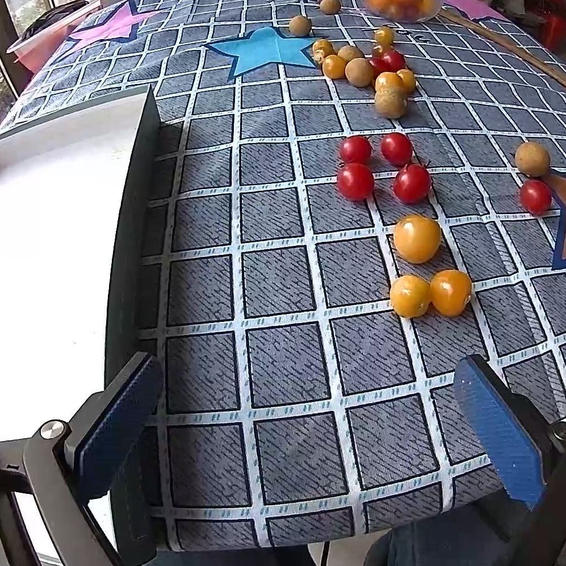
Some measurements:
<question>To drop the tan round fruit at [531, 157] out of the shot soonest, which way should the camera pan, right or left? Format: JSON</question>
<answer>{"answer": "left"}</answer>
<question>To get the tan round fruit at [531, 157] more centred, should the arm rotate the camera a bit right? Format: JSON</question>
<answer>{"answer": "yes"}</answer>
